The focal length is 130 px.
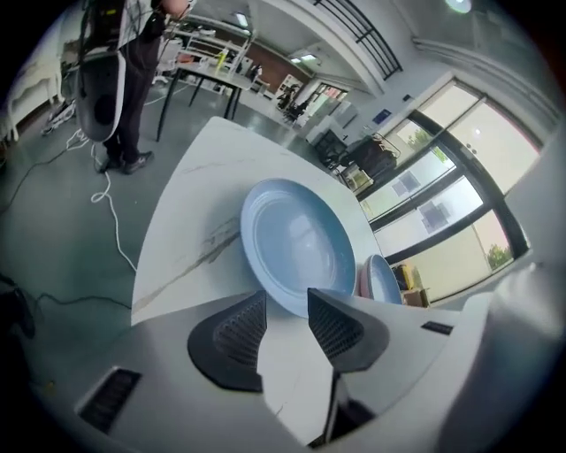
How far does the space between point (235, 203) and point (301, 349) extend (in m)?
0.240

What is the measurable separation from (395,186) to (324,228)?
3148 millimetres

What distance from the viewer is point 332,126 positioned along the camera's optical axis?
314.1 cm

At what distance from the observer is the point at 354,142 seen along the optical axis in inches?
115.53

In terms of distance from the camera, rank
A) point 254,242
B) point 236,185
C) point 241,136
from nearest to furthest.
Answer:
point 254,242, point 236,185, point 241,136

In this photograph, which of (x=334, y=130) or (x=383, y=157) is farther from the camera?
(x=334, y=130)

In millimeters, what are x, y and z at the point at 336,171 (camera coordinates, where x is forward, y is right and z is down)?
(3428, 1408, -1513)

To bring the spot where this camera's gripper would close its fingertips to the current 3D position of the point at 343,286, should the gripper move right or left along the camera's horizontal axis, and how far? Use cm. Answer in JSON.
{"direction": "right", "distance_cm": 10.3}

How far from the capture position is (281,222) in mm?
243

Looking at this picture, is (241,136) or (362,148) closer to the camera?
(241,136)

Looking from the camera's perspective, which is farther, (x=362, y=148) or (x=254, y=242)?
(x=362, y=148)

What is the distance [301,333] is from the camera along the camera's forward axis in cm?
16.1

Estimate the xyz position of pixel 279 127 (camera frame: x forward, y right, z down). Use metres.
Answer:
(2.993, -0.167, -2.520)

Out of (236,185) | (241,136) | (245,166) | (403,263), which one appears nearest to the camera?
(236,185)

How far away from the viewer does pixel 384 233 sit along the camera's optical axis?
2421 millimetres

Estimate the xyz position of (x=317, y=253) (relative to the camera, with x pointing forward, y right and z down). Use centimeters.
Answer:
(26.5, 6.6, 5.6)

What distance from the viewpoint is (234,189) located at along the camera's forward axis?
8.60 inches

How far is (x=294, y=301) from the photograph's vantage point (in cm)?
17.5

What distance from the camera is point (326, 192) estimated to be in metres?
0.451

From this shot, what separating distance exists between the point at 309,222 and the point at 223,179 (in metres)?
0.192

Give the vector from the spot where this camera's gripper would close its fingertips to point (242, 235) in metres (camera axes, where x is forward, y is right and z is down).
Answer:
(0.036, -0.056, -0.042)

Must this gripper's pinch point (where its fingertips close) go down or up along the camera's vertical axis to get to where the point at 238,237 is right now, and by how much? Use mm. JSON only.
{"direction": "up", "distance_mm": 37}

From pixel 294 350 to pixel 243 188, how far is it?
0.876 ft

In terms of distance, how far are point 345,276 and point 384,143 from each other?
334.8 centimetres

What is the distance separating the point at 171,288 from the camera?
104 mm

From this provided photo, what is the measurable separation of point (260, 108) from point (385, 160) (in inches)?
143.52

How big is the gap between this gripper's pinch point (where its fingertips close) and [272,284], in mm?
71
